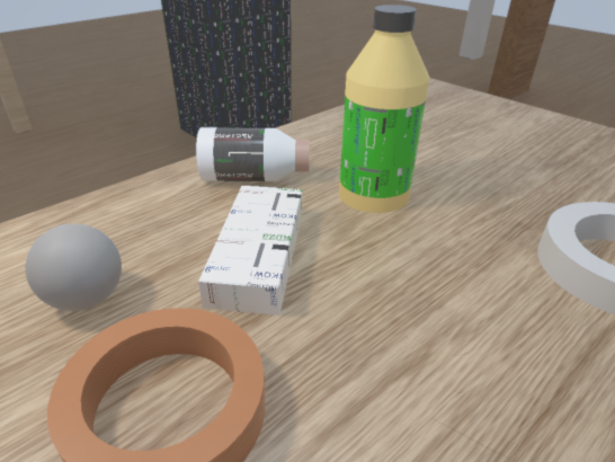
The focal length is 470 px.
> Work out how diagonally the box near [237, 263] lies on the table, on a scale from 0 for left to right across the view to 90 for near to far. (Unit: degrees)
84 degrees
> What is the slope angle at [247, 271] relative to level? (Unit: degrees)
0 degrees
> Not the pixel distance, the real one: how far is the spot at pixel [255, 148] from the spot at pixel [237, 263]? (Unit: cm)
14.6 cm
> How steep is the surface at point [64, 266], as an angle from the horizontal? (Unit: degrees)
51 degrees
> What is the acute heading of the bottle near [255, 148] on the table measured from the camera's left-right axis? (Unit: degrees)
0 degrees
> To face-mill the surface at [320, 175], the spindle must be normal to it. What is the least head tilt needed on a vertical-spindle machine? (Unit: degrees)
0 degrees
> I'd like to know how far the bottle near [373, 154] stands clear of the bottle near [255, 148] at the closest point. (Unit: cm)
2.9 cm
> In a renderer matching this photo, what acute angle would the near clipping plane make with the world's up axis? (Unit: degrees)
35 degrees
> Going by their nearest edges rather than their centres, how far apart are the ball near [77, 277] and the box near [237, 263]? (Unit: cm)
5.4 cm
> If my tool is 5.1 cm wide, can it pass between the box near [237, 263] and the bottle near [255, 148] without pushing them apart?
no
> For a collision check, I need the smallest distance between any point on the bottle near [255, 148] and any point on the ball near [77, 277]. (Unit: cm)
13.1 cm
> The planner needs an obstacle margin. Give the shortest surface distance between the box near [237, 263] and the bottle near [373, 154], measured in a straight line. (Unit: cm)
4.3 cm
